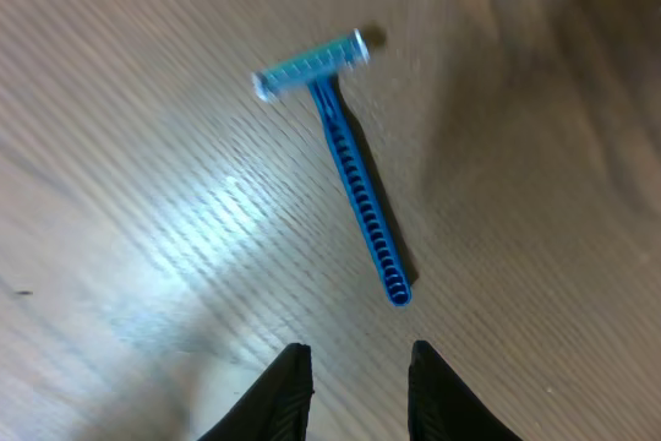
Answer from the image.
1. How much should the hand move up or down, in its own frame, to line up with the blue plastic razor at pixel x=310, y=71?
up 5.6cm
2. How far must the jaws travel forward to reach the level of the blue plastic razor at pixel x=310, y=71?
9.3cm
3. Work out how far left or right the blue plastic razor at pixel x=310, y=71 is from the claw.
left 1.4cm
